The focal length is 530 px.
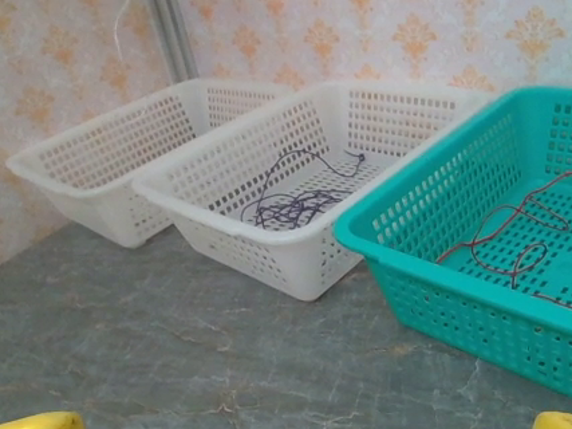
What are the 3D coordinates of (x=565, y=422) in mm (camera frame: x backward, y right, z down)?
(-80, 45, 33)

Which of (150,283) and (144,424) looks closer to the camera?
(144,424)

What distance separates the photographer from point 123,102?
2.826 feet

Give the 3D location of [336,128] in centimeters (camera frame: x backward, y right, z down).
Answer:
(-75.1, 7.3, -12.2)

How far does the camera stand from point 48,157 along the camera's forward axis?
762 millimetres

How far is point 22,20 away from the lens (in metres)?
0.72

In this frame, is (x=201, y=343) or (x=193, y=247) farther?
(x=193, y=247)

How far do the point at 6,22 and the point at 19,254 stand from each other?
1.002 feet

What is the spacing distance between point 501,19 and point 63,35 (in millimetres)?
591

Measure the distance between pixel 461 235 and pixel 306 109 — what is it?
0.31 m

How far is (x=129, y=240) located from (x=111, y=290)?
3.06 inches

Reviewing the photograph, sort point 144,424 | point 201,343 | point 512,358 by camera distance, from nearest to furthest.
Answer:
point 512,358 < point 144,424 < point 201,343

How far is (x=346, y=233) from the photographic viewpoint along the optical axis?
1.304 feet

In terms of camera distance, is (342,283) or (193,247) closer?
(342,283)

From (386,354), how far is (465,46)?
392 mm

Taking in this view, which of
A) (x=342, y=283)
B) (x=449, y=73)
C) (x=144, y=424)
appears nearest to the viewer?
(x=144, y=424)

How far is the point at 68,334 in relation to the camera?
536 millimetres

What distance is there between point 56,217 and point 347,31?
1.655 ft

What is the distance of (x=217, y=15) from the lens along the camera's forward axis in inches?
32.94

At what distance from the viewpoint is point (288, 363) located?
0.44 metres

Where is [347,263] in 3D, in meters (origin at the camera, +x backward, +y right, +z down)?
(-0.505, 0.060, 0.048)

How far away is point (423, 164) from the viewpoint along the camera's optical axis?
18.59 inches

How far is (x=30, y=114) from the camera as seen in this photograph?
75.0cm
